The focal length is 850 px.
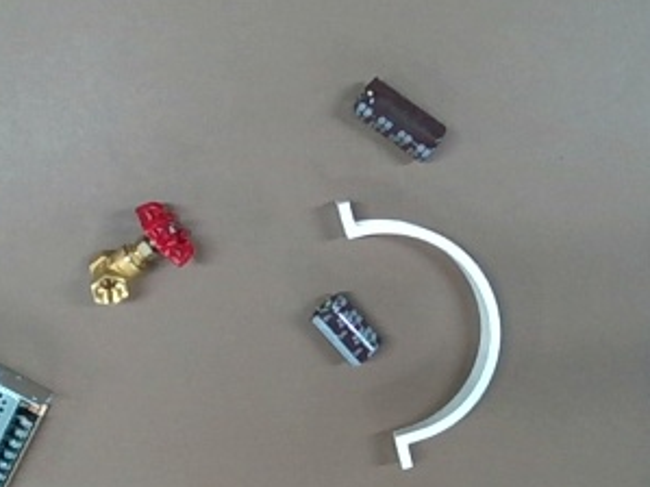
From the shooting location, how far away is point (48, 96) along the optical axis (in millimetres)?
592

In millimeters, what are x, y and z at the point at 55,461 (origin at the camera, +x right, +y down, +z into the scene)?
(-204, 166, 614)

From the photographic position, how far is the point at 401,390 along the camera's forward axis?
62.8 cm

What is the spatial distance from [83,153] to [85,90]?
44 mm

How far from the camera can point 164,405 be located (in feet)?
2.022

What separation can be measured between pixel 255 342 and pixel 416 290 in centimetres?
12.3

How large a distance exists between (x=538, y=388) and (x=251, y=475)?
8.78 inches

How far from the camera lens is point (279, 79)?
0.602m

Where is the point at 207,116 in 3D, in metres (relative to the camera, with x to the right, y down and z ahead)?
(-0.084, -0.090, 0.601)

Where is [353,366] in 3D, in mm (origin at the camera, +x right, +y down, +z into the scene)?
(20, 91, 622)

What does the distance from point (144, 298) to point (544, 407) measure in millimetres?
307

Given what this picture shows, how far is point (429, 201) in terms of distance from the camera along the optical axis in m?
0.617

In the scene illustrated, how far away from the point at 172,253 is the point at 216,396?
0.404 ft

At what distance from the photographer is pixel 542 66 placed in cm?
61.5

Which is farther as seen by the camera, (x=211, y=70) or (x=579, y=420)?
(x=579, y=420)

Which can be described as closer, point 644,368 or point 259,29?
point 259,29

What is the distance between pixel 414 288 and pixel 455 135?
11.2 centimetres

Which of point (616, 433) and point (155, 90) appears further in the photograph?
point (616, 433)

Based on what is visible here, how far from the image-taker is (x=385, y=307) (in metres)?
0.622

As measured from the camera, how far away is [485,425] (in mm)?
635

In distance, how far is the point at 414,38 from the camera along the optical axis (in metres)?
0.607
